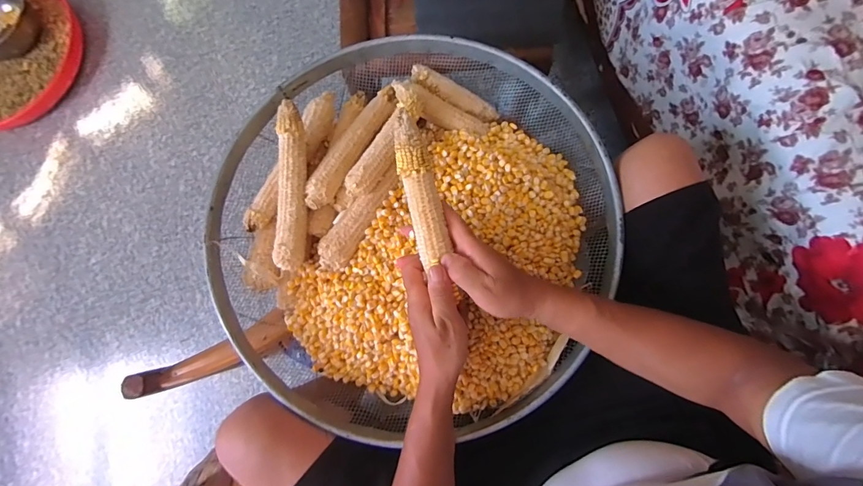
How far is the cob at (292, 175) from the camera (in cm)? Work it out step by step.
Opposite edges: (293, 102), (289, 272)
Real span: about 21.4 cm
Span in pixels = sqrt((293 - 289)^2 + (272 - 102)^2) = 170 px
Focal length: about 390 px
Depth = focal length * real span / span in pixels = 390 * 21.4 / 170 = 49.1 cm
